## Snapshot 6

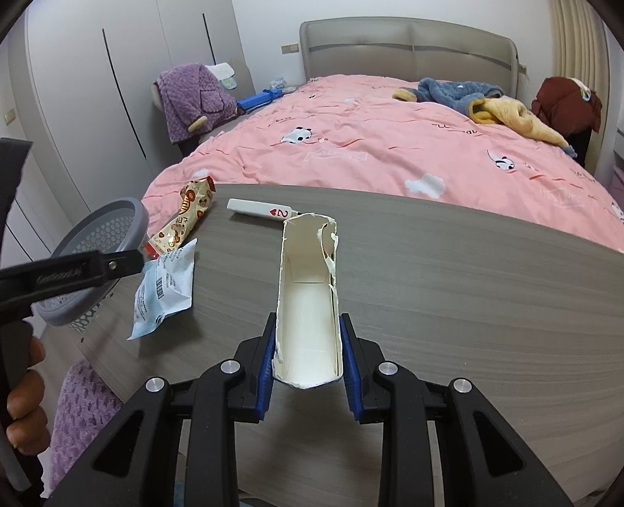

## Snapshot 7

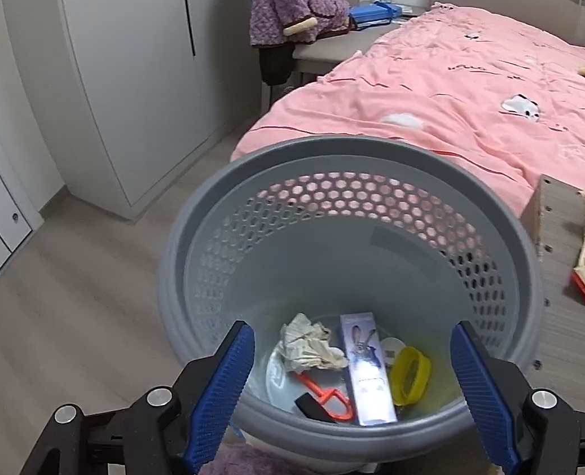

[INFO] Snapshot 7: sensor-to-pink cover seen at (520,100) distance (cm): 57.6
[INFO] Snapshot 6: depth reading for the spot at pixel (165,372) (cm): 16.3
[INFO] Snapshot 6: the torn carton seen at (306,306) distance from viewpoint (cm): 10.2
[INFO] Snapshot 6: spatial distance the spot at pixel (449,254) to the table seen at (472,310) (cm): 6.2
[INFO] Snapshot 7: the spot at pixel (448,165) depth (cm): 27.5
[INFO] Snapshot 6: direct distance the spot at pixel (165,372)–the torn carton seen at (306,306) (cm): 15.3
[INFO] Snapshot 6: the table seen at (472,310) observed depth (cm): 16.6
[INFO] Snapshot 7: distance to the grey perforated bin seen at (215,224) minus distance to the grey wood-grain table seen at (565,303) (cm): 8.4
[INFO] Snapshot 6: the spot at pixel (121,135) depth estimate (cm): 104.0
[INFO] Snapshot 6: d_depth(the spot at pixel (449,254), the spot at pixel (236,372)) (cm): 13.6
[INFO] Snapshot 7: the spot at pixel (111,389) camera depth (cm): 82.4
